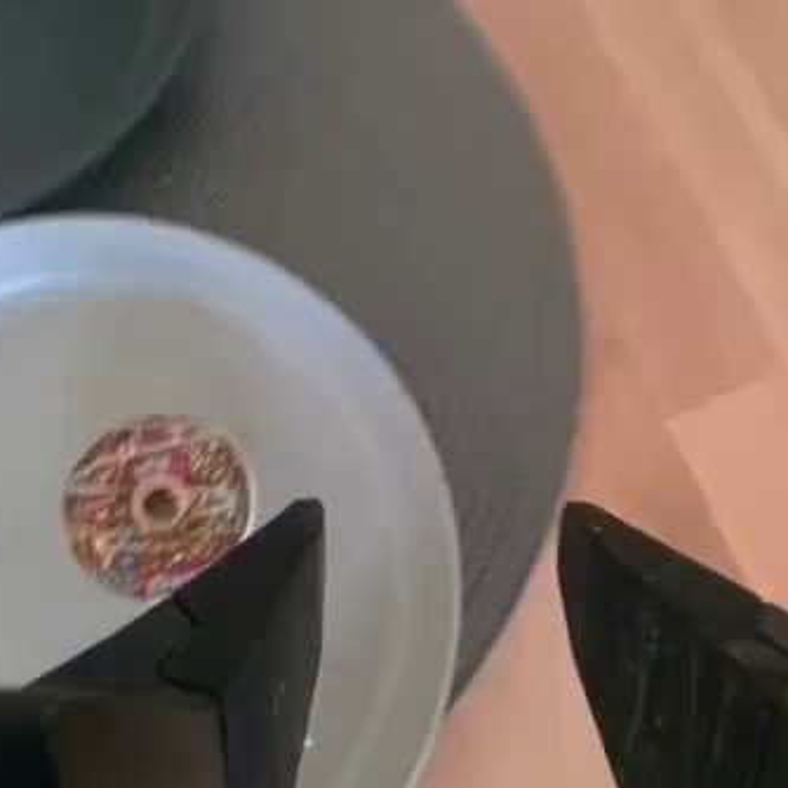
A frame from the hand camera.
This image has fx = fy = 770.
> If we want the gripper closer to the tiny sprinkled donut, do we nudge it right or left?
Left.
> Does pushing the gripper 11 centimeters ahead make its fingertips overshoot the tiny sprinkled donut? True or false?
True.
